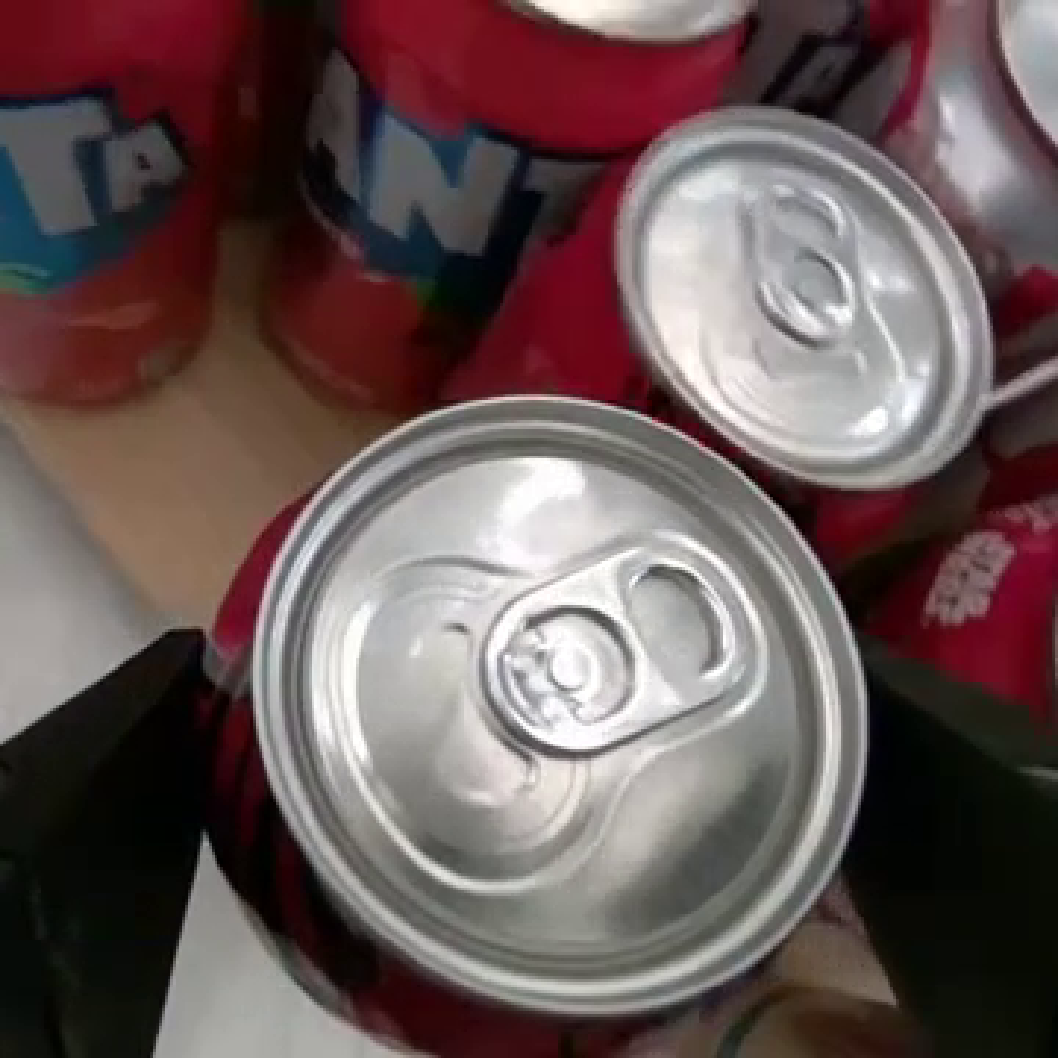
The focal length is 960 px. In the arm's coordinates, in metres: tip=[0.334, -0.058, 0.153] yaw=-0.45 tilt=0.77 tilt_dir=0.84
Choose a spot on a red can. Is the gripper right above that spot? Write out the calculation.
Red can: at (551, 662)
Spot straight below the gripper: (501, 696)
Offset right in the image ~ -0.005 m, after correcting for the viewing angle (in raw pixels, the point is right of the landing spot)
Offset up in the image ~ -0.003 m
Image right, in the arm's axes = (cos(yaw), sin(yaw)) = (cos(-0.45), sin(-0.45)) = (0.900, -0.435)
Image up, in the arm's axes = (-sin(yaw), cos(yaw)) = (0.435, 0.900)
Move = offset right * image right + offset up * image up = -0.005 * (0.900, -0.435) + (-0.003) * (0.435, 0.900) = (-0.006, -0.001) m
Goal = tip + move = (0.334, -0.058) + (-0.006, -0.001) = (0.328, -0.059) m
Length of the move = sqrt((-0.006)**2 + (-0.001)**2) = 0.006 m
Lined up (within 0.02 m)? 0.006 < 0.02, so yes
